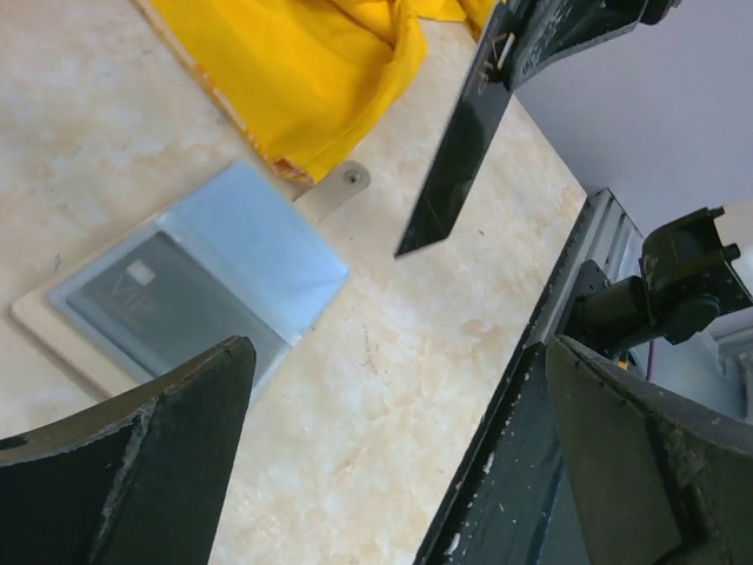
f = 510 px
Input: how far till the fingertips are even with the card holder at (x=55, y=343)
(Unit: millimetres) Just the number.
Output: 31
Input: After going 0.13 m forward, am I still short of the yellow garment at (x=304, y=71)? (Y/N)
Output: Y
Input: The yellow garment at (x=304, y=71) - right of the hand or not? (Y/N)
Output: N
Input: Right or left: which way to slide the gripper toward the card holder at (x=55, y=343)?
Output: left
